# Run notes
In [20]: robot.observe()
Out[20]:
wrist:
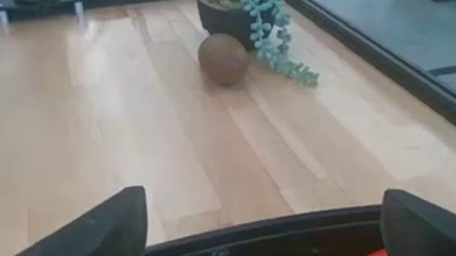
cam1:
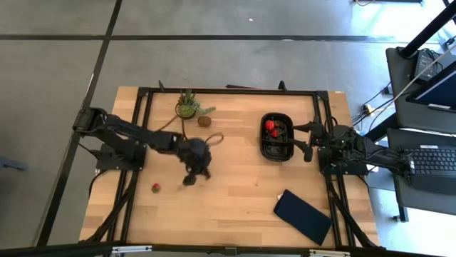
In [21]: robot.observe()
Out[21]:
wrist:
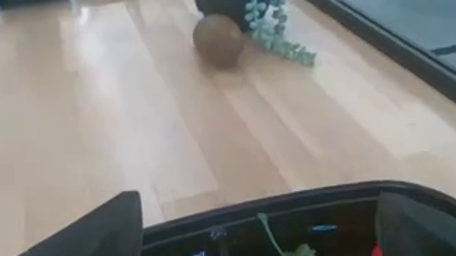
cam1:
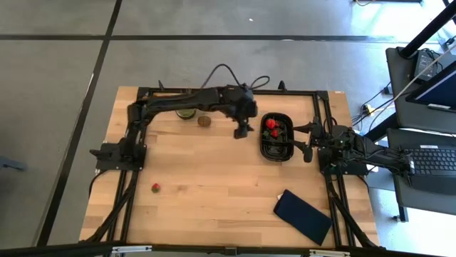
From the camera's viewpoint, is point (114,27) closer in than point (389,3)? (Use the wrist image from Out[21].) yes
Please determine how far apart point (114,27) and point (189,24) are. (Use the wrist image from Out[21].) Best guess: 9.6 centimeters.
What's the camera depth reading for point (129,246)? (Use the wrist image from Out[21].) 9.0 centimeters, roughly.
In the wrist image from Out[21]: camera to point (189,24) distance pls Point (189,24) sits about 60.0 centimeters away.
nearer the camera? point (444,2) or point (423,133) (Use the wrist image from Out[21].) Going with point (423,133).
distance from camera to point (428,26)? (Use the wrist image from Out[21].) Roughly 256.4 centimeters.
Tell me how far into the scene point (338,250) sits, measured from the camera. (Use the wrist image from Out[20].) That's 27.1 centimeters.
